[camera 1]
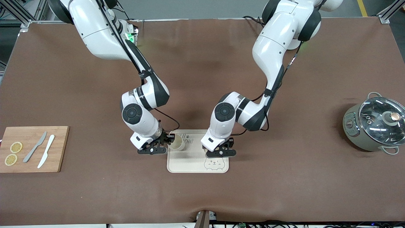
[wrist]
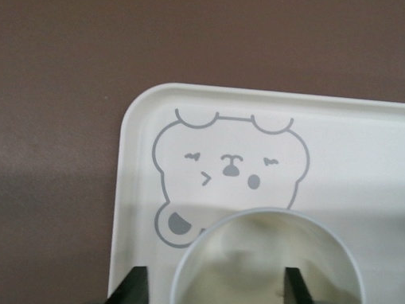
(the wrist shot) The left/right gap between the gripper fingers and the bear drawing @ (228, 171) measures 0.6 centimeters right.
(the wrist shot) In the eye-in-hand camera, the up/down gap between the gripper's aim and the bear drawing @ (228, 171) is 6.0 centimeters up.
